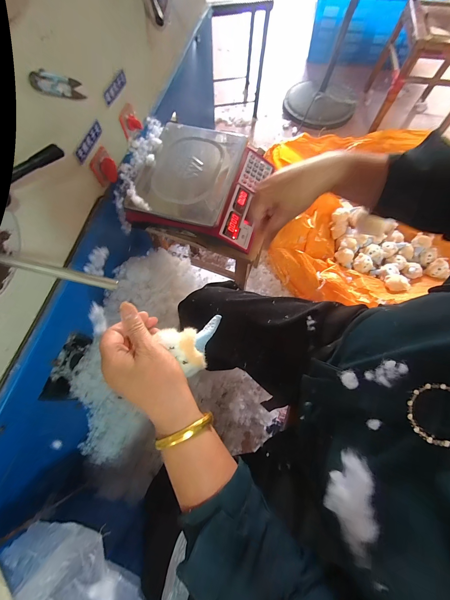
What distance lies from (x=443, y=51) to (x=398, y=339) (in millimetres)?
1660

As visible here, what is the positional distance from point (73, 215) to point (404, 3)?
2.078 m

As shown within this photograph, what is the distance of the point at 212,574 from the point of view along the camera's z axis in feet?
0.641

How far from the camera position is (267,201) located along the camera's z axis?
1.116ft

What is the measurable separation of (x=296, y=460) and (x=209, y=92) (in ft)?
5.012

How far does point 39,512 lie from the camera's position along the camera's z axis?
1.844ft

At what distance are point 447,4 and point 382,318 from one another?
1.903 m

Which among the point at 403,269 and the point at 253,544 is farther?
the point at 403,269

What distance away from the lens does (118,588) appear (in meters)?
0.392

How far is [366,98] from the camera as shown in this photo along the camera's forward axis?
1.556 metres

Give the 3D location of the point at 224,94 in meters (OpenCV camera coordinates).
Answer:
(-0.003, -1.241, 1.502)

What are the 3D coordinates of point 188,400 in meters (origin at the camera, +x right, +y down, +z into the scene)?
(-0.036, 0.098, 0.243)

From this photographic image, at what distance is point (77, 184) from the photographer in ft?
1.603

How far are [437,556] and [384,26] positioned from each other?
2.268m

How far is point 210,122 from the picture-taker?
54.20 inches

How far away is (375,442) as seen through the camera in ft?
0.605

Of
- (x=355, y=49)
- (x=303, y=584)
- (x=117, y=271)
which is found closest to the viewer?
(x=303, y=584)

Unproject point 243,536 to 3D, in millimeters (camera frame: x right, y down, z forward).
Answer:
(16, 204, 214)

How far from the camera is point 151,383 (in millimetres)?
228

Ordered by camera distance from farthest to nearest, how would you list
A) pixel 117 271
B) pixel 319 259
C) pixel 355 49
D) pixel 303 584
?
pixel 355 49
pixel 319 259
pixel 117 271
pixel 303 584

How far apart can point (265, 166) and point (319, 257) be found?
53.3cm

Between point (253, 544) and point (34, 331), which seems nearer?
point (253, 544)

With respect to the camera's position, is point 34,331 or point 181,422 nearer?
point 181,422
